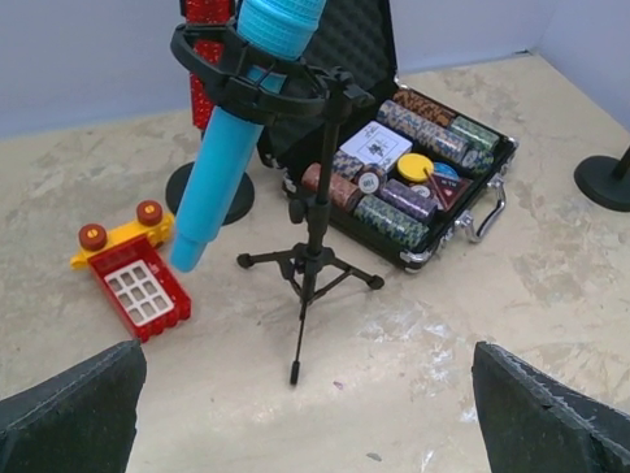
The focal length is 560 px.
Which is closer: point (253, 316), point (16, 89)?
point (253, 316)
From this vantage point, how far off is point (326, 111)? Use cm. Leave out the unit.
40.8
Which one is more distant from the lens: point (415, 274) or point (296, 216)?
point (415, 274)
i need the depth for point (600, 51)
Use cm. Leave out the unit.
98.1
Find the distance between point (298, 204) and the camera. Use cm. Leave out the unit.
49.3
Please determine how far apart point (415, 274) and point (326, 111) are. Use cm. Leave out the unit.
31.2
